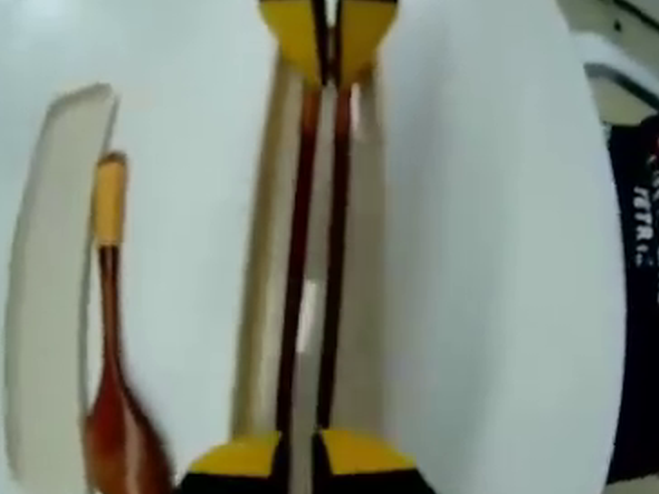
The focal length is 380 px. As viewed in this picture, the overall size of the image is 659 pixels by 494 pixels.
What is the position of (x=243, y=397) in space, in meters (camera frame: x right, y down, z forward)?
(-0.033, 0.059, 0.137)

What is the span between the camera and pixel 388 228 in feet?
0.53

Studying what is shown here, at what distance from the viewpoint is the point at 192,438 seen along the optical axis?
5.19 inches

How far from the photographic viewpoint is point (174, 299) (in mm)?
150

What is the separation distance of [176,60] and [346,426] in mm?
217

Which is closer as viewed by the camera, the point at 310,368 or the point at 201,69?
the point at 310,368

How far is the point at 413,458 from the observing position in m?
0.13

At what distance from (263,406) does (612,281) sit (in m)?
0.18

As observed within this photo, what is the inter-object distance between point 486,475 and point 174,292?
0.506ft

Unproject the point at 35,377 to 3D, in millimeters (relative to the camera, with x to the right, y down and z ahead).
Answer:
(-143, 62, 136)

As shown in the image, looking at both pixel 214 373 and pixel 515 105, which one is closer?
pixel 214 373

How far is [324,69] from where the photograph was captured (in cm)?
14.7

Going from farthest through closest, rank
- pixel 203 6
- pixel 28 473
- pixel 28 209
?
pixel 203 6, pixel 28 209, pixel 28 473

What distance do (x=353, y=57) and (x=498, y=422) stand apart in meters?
0.16

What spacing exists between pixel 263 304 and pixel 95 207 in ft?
0.33

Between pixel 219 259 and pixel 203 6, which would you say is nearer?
pixel 219 259

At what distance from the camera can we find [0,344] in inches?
5.44

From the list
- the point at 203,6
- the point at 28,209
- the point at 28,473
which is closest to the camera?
the point at 28,473

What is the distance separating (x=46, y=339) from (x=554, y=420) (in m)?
0.24

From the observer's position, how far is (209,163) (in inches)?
6.76

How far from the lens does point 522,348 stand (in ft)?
0.47

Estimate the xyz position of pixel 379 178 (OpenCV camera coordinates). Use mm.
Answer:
(22, -31, 167)

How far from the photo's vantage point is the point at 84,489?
119 millimetres
